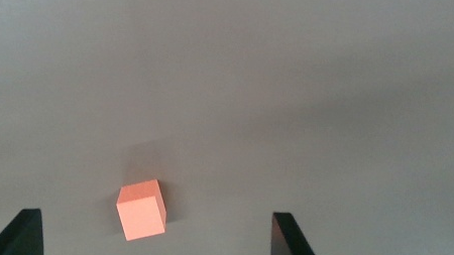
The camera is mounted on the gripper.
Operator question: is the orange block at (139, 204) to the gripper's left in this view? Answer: Yes
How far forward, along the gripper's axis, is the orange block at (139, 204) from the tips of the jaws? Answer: 16.1 in
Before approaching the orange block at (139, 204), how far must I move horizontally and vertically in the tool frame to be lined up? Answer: 2.2 in to the left and 7.1 in down
